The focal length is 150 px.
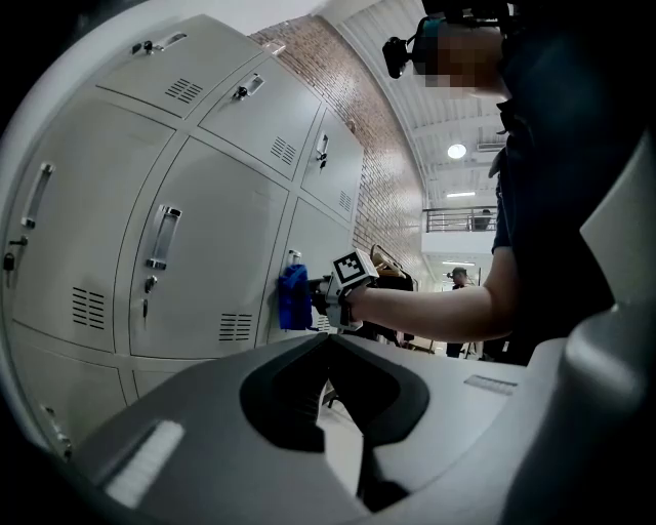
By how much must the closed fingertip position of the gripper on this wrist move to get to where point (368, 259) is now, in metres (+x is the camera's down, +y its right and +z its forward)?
(-0.055, 0.081, 0.223)

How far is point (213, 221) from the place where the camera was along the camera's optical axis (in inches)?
9.92

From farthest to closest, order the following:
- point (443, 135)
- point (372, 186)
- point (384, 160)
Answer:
point (443, 135) → point (384, 160) → point (372, 186)

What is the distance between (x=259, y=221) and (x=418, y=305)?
14.65 inches

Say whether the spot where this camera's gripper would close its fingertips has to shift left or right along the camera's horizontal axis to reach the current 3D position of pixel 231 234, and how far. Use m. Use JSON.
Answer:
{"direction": "left", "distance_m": 0.203}

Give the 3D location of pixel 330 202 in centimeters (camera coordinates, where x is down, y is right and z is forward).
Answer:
(-19.8, 0.8, 50.8)

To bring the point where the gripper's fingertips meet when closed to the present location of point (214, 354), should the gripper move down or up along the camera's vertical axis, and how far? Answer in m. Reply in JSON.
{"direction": "down", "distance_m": 0.141}

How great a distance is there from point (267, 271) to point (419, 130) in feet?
17.109

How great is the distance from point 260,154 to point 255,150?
0.051 ft

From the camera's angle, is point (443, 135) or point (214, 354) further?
point (443, 135)

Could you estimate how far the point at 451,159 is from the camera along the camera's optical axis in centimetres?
337.3

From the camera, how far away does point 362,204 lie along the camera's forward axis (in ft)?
5.190

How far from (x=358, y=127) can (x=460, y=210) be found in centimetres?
481.6

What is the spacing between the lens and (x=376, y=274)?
1.068 ft

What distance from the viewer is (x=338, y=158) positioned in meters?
0.537

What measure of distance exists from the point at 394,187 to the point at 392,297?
8.814 feet

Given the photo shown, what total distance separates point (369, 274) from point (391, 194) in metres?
2.430

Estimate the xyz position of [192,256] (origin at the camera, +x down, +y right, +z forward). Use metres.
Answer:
(-0.007, -0.244, 0.226)

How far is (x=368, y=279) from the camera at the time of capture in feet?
0.983

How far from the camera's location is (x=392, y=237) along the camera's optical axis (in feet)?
7.528

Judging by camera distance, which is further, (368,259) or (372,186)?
(372,186)

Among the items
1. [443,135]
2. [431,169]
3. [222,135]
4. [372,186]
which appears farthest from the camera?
[431,169]

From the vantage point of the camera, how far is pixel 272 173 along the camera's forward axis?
0.337 metres

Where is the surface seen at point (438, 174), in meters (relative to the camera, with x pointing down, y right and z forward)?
(-2.752, 3.527, 3.973)

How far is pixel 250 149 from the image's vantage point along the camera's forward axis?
0.948ft

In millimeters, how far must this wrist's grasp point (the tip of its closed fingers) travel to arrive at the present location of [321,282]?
225

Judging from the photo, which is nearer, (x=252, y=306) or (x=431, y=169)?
(x=252, y=306)
